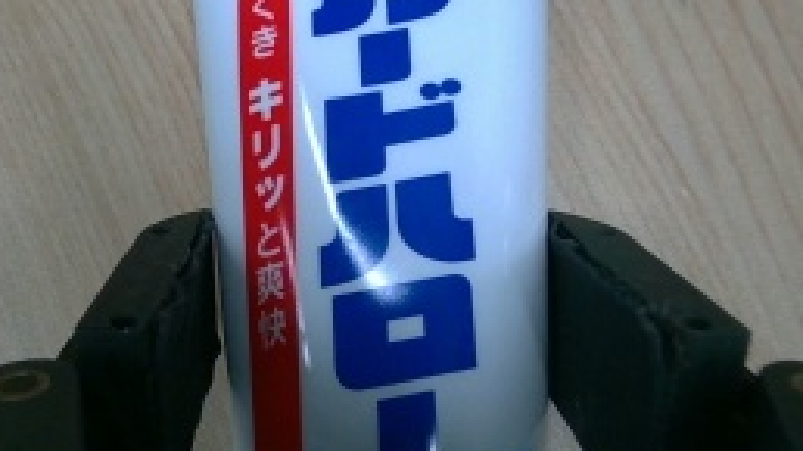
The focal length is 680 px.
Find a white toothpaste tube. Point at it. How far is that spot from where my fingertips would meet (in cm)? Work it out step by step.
Where the fingertips would meet: at (369, 256), depth ≈ 11.2 cm
White toothpaste tube: at (390, 157), depth ≈ 8.9 cm
Forward = object depth − fingertip depth = 8.9 − 11.2 = -2.3 cm
Right of the fingertips ≈ 0.1 cm
Down from the fingertips ≈ -1.4 cm
Distance = √(forward² + right² + down²) = √((-2.3)² + 0.1² + (-1.4)²) = 2.7 cm
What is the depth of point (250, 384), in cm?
7.9
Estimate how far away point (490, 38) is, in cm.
9.3
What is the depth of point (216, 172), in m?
0.085
